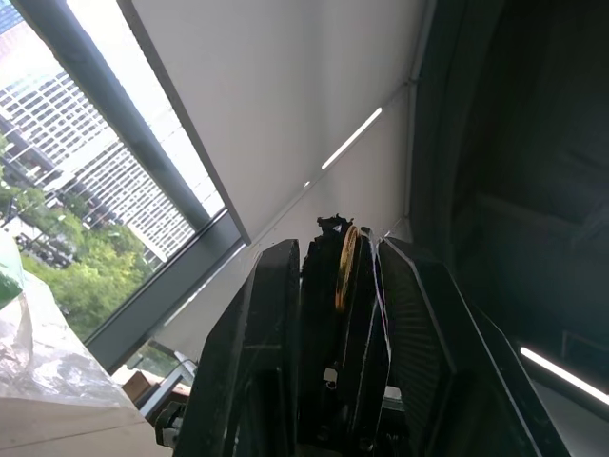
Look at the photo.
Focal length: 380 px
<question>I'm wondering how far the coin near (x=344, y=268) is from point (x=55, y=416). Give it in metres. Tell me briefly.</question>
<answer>A string stretched from point (x=55, y=416) to the coin near (x=344, y=268) would measure 0.523 m.</answer>
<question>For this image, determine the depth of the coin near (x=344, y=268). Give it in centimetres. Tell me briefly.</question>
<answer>From where the picture was taken, the coin near (x=344, y=268) is about 9.9 cm away.</answer>
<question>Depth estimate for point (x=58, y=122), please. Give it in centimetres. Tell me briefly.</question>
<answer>Measured from the camera, point (x=58, y=122) is 132.7 cm away.</answer>
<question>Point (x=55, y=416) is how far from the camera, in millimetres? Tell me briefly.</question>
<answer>Point (x=55, y=416) lies at roughly 454 mm from the camera.</answer>
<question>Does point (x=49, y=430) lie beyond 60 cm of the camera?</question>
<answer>no</answer>
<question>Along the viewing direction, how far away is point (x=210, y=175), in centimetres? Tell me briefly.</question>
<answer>From where the picture was taken, point (x=210, y=175) is about 133.2 cm away.</answer>
